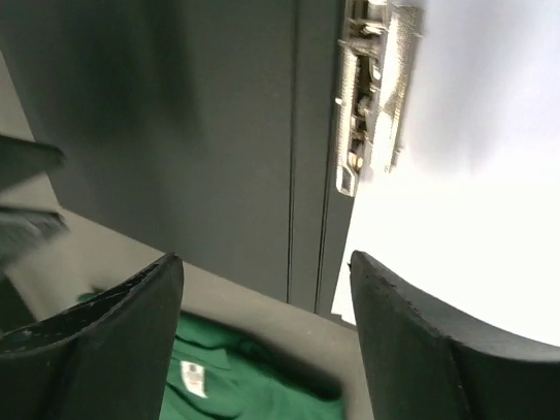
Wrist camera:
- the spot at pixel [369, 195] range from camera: 8 inches
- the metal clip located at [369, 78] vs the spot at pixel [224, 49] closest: The metal clip located at [369, 78]
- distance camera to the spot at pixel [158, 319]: 4 inches
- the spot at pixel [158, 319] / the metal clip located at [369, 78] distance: 5 inches
